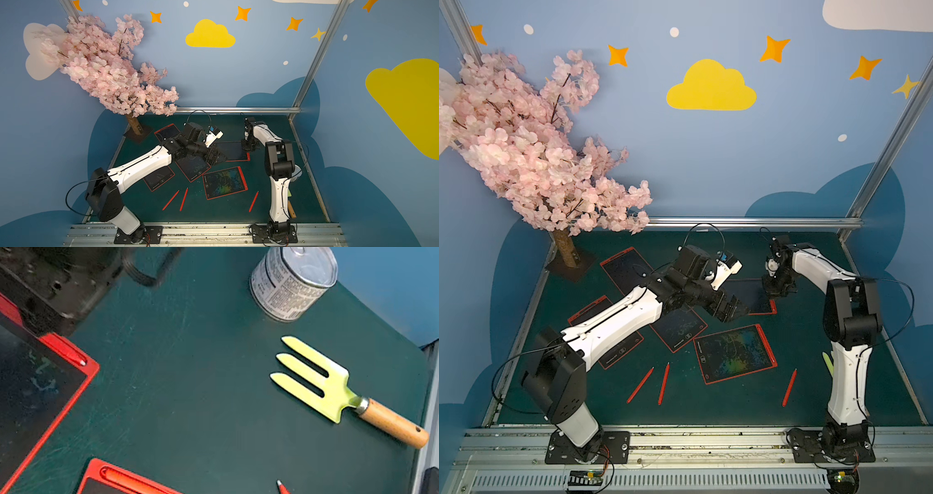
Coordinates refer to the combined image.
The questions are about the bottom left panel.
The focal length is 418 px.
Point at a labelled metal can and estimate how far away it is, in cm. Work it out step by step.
Position in the image: (295, 271)
Endpoints: (269, 249), (316, 300)
Apparent span = sqrt((316 - 269)**2 + (300 - 249)**2) = 69 px
Real span ~ 6.9 cm
Depth = focal length * real span / apparent span = 418 * 6.9 / 69 = 41.8 cm
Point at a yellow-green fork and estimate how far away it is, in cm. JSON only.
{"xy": [330, 387], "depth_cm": 44.6}
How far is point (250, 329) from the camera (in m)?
0.435
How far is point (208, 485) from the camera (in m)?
0.346
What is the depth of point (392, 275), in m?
0.553
